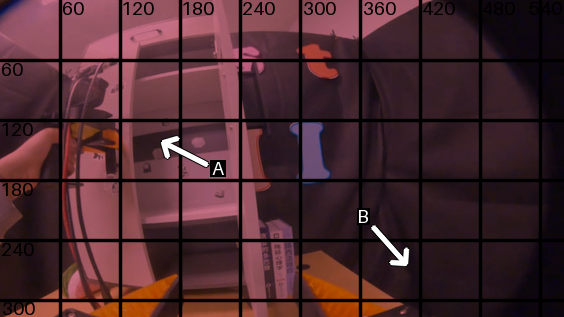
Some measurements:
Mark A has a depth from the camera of 0.630 m.
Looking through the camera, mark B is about 0.700 m away.
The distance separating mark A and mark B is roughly 1.125 m.
